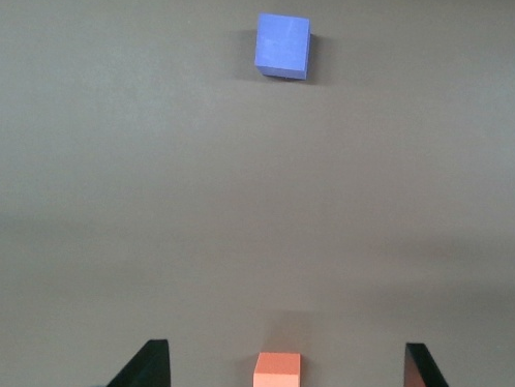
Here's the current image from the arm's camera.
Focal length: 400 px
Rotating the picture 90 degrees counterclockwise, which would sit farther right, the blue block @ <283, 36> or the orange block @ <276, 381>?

The orange block

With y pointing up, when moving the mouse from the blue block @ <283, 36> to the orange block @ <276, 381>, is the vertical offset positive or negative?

Negative

